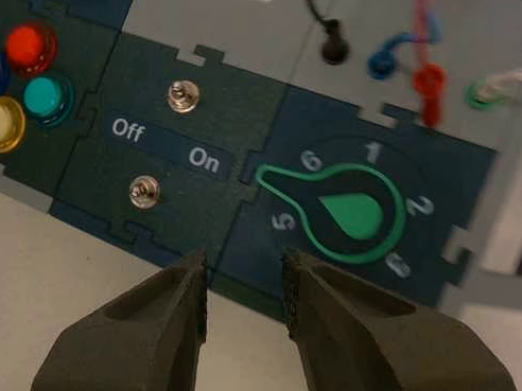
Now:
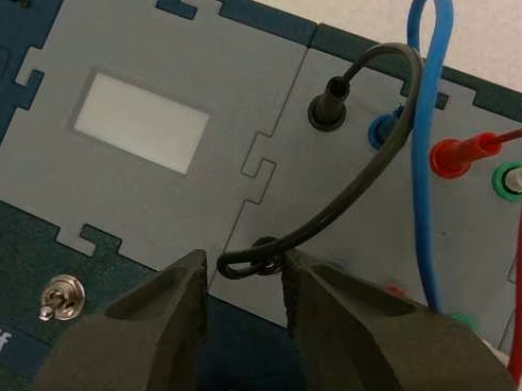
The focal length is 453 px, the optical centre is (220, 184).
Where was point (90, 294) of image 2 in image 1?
[202, 92]
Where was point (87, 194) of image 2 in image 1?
[198, 24]
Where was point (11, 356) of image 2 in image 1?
[145, 142]
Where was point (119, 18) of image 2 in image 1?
out of view
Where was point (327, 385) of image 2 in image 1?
on the gripper
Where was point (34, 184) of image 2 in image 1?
[159, 21]
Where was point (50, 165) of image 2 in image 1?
[170, 7]
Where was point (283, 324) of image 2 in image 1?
[347, 100]
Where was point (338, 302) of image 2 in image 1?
on the gripper
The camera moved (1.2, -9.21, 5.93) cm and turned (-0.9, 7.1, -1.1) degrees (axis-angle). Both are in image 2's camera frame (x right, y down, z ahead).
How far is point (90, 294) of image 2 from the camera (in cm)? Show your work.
Match in image 1: (202, 92)
Lens distortion: small
Without the rotation = (202, 92) rotated by (0.9, -7.1, 1.1) degrees = (147, 82)
Shift in y = 82 − 294 = -212 px
Pixels from centre = 82 − 184 = -102 px
Depth = (focal length × move down − pixels from centre × move ahead) / shift = (453 × (-9.21) − (-102) × 5.93) / (-212) = (-4172.13 − (-604.86)) / (-212) = -3567.27 / (-212) = 16.8 cm
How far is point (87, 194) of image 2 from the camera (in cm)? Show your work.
Match in image 1: (198, 24)
Lens distortion: small
Without the rotation = (198, 24) rotated by (0.9, -7.1, 1.1) degrees = (144, 13)
Shift in y = 13 − 194 = -181 px
Pixels from centre = 13 − 184 = -171 px
Depth = (focal length × move down − pixels from centre × move ahead) / shift = (453 × (-9.21) − (-171) × 5.93) / (-181) = (-4172.13 − (-1014.03)) / (-181) = -3158.1 / (-181) = 17.4 cm
